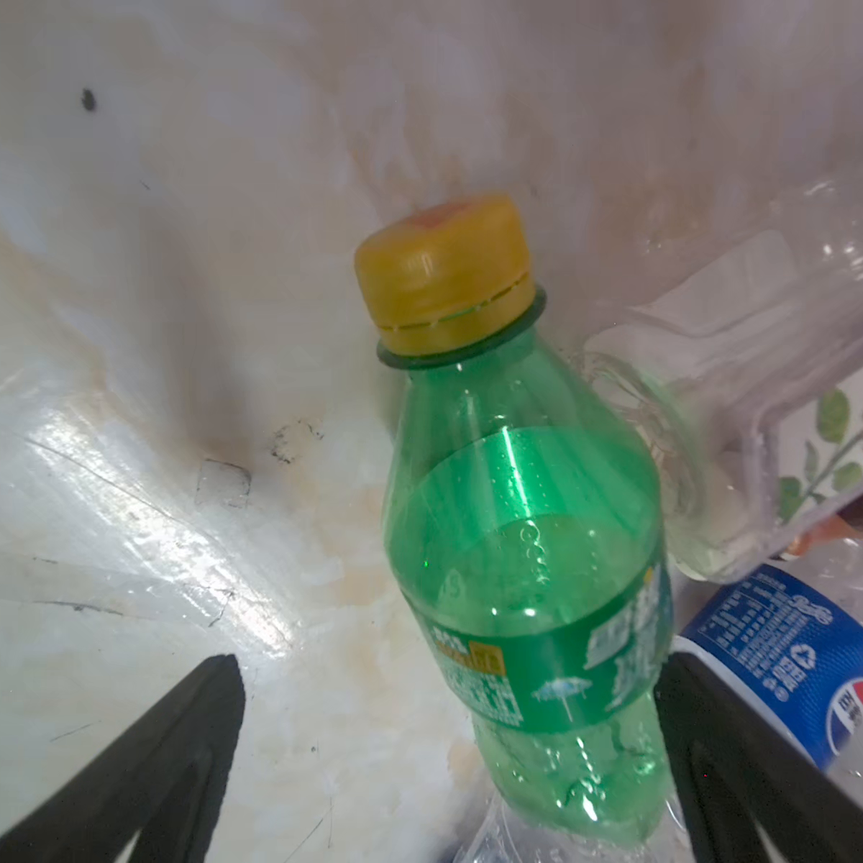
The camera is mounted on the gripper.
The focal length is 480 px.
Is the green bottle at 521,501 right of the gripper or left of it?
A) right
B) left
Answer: A)
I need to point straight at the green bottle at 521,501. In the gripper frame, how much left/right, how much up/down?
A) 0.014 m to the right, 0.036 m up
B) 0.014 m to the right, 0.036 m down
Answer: A)
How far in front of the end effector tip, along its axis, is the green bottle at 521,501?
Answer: 0.009 m
